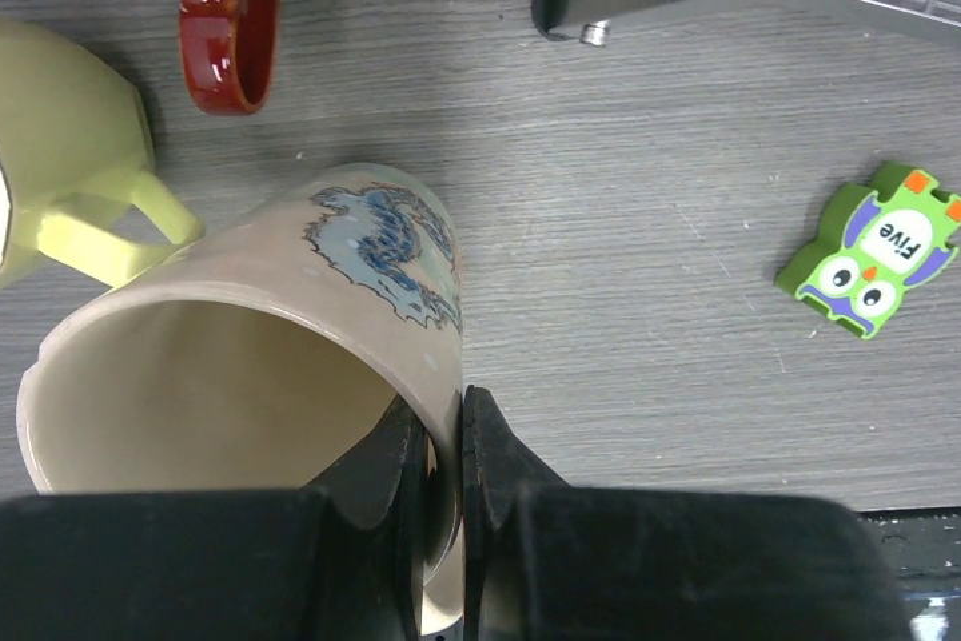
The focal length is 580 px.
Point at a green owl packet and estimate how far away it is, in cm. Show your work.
Pixel: (881, 250)
Opposite edges: (823, 209), (926, 281)
Size in pixels = sqrt((926 - 823)**2 + (281 - 209)**2) = 126 px
Real size ~ 5.6 cm
Distance from the camera = focal length * real size / size in pixels = 580 * 5.6 / 126 = 25.8 cm
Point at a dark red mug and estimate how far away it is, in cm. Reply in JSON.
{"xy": [228, 27], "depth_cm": 16.7}
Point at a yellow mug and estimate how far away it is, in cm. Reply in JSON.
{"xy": [16, 126], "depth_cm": 15.4}
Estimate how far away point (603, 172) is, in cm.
25.5
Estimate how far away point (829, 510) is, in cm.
3.3
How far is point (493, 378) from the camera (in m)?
0.29
